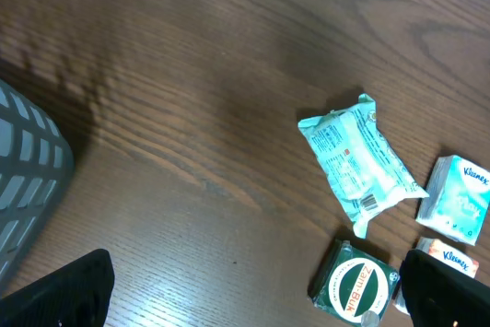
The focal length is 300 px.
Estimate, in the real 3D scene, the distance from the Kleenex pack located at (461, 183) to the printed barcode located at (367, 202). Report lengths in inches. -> Roughly 4 inches.
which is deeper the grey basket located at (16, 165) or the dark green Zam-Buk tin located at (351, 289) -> The dark green Zam-Buk tin.
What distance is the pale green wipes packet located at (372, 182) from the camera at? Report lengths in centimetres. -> Roughly 27 centimetres.
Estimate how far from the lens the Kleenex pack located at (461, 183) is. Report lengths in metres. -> Roughly 0.29 metres.
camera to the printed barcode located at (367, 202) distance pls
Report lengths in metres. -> Roughly 0.27 metres.
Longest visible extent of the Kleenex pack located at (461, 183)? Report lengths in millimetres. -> Roughly 76 millimetres.
